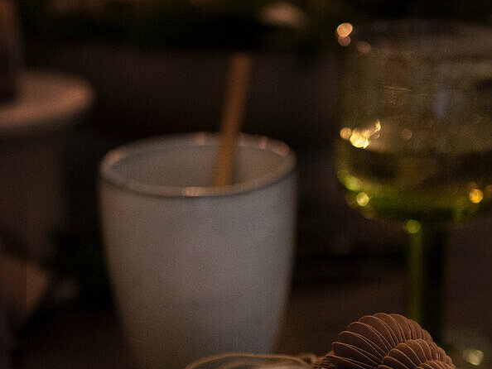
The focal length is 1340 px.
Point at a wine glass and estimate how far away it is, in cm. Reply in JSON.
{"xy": [431, 134], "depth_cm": 58.3}
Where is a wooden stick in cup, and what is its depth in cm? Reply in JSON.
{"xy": [232, 117], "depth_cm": 61.3}
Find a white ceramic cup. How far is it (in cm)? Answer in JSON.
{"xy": [198, 246], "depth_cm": 56.0}
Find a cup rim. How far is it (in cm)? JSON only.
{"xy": [193, 189], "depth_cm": 56.4}
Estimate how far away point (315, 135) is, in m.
0.788
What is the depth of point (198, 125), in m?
0.795
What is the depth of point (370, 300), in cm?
69.2
